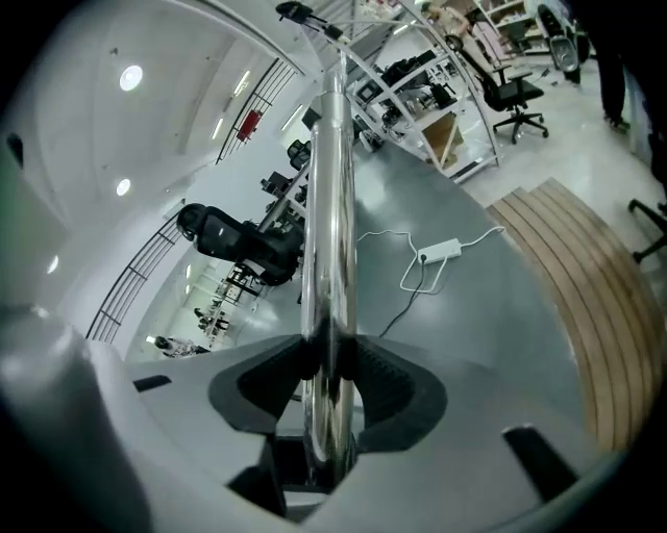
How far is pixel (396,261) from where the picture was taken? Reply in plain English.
Somewhere near 1.0 metres.

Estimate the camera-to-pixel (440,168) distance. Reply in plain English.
About 1.0 metres from the camera.

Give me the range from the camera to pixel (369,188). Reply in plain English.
1.9 metres or so.

